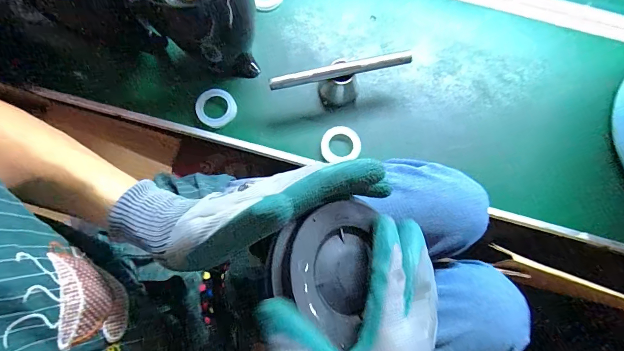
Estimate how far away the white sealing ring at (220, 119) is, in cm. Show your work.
Opposite edges: (194, 108), (237, 108)
True size across the view ~ 6.5 cm
Size in the image = 237 - 194 = 43 px
Focal length ~ 340 px
Depth = focal length * true size / size in the image = 340 * 6.5 / 43 = 51.4 cm
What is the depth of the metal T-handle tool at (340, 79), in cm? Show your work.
Opposite edges: (269, 88), (412, 52)
True size across the view ~ 21.3 cm
Size in the image = sqrt((412 - 269)**2 + (88 - 52)**2) = 147 px
Depth = focal length * true size / size in the image = 340 * 21.3 / 147 = 49.3 cm
